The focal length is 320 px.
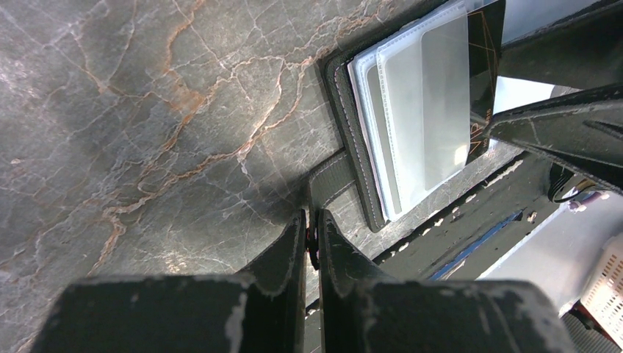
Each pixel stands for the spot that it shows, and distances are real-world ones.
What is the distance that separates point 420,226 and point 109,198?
0.594 feet

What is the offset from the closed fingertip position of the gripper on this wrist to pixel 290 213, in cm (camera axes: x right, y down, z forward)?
(-1.0, -0.2, -0.1)

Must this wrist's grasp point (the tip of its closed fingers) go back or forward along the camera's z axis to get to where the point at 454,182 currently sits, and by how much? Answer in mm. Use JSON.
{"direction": "forward", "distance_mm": 63}

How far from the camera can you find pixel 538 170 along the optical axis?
27.7 centimetres

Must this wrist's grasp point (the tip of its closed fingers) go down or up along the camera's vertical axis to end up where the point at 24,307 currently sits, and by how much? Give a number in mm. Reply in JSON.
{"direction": "down", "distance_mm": 25}

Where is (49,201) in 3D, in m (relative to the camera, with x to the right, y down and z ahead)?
(-0.081, 0.007, 0.095)

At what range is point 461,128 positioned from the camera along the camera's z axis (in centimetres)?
16.7

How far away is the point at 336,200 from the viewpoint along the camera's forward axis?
0.526ft

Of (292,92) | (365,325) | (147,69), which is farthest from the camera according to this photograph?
(292,92)

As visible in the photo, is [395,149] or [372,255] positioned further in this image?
[372,255]

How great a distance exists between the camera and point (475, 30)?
0.143m

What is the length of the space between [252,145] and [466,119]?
0.114 metres

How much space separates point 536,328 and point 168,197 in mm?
112

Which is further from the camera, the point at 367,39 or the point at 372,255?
the point at 372,255

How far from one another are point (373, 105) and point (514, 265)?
1.064 ft

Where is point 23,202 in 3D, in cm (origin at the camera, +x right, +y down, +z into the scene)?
(-8.6, 0.7, 9.2)

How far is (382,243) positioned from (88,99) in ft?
0.543

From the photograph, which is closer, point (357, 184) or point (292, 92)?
point (292, 92)

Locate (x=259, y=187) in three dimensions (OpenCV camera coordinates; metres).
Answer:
(-0.024, 0.004, 0.133)

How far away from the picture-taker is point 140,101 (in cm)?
9.7

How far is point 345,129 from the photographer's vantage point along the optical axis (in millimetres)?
136

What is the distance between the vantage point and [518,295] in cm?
3.5

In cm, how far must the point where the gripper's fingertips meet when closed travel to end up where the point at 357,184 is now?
2.8

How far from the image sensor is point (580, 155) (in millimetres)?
141

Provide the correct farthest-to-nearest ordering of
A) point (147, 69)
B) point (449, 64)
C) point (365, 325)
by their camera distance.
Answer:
point (449, 64) > point (147, 69) > point (365, 325)

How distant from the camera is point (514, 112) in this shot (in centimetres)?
13.6

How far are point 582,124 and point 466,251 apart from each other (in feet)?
0.534
